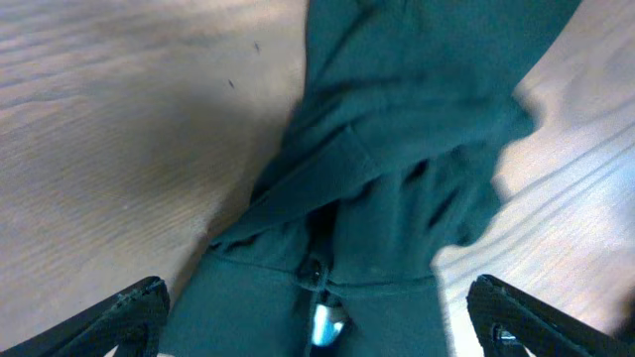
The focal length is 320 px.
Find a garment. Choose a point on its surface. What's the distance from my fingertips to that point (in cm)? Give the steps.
Where the fingertips would meet: pixel (316, 293), depth ≈ 9.5 cm
Garment: pixel (375, 193), depth ≈ 24.6 cm
Forward = object depth − fingertip depth = 24.6 − 9.5 = 15.1 cm
Right of the fingertips ≈ 4.3 cm
Down from the fingertips ≈ -2.3 cm
Straight-line distance = √(forward² + right² + down²) = √(15.1² + 4.3² + (-2.3)²) = 15.9 cm
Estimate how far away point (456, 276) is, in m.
0.266
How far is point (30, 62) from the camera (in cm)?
22.2
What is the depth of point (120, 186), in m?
0.222
